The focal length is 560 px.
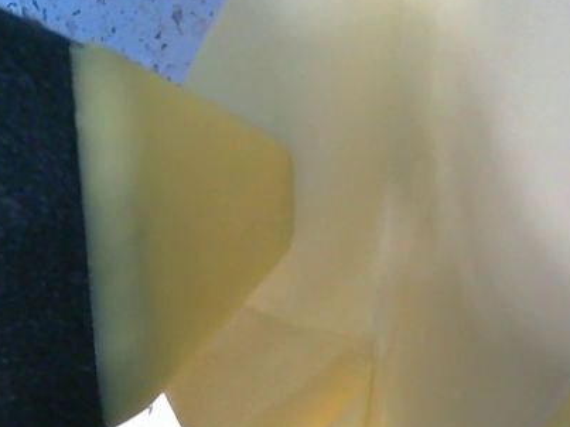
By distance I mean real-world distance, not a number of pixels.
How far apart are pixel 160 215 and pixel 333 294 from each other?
43 mm

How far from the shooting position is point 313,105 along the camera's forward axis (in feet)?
0.273

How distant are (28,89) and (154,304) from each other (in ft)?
0.069

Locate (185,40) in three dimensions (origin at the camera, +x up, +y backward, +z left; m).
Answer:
(0.036, -0.120, 0.021)

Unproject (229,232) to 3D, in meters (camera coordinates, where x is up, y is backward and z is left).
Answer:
(-0.002, -0.061, 0.006)

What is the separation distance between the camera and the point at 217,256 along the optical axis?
0.059 metres

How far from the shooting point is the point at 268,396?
0.088 metres

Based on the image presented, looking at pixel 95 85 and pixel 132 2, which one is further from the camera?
pixel 132 2

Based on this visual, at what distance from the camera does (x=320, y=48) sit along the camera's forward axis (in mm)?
83

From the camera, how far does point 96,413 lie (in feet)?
0.164

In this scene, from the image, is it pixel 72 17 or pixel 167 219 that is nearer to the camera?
pixel 167 219

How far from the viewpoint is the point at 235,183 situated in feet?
0.201

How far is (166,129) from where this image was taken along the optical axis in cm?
5.1

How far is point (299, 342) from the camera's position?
3.44 inches

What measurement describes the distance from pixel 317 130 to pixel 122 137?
0.041m

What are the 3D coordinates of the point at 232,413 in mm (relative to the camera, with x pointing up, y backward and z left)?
(-33, -89, 9)

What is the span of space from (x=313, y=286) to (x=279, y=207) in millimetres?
19

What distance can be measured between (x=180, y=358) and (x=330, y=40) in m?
0.051

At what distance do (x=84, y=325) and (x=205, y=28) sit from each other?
84 millimetres

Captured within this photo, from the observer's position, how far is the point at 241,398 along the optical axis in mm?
88
